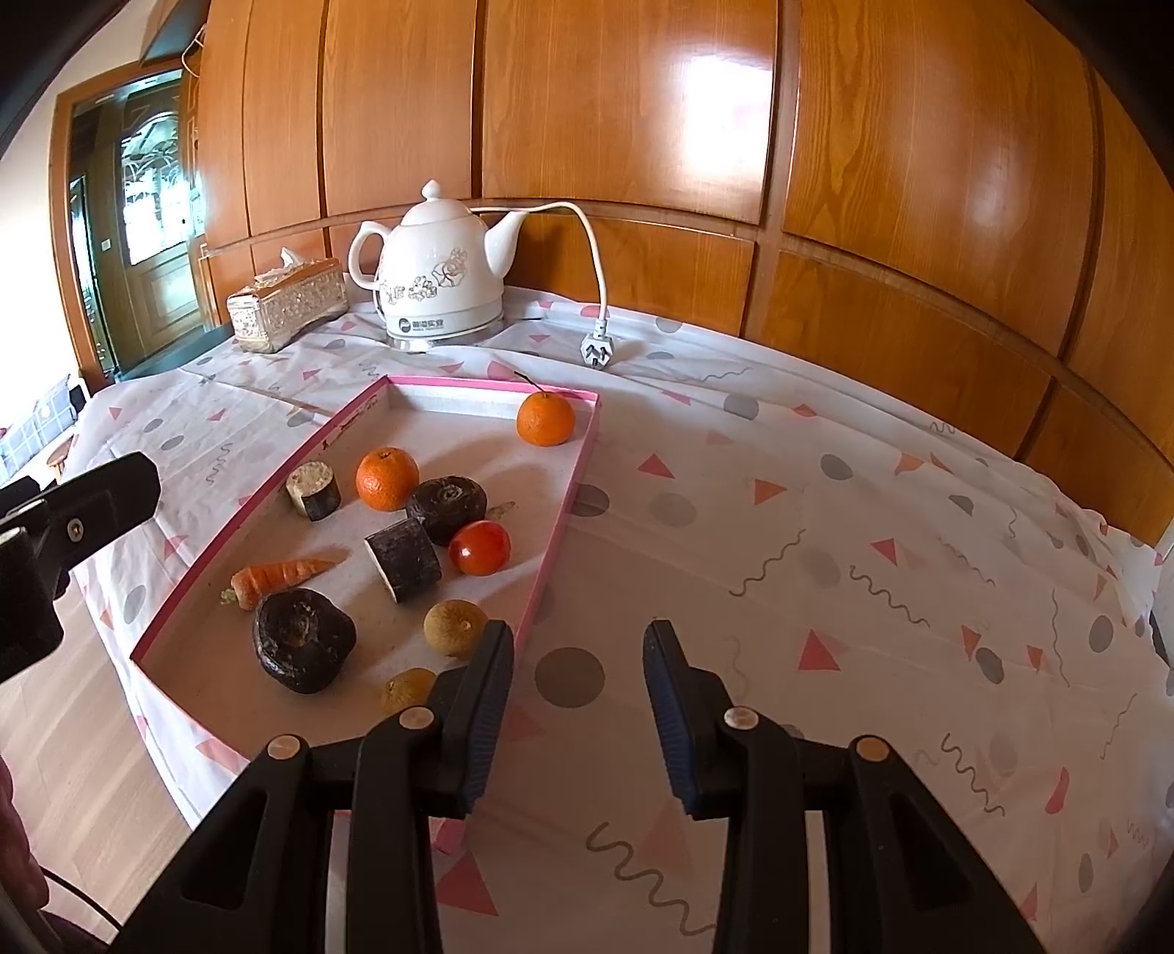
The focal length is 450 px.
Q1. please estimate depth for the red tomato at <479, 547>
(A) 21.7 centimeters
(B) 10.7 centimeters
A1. (A)

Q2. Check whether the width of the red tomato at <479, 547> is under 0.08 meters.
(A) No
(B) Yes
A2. (B)

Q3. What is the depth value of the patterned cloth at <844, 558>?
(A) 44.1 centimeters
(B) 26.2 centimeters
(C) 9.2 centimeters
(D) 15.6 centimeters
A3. (B)

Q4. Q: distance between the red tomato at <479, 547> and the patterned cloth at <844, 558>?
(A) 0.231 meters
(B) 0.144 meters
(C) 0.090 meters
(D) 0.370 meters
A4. (A)

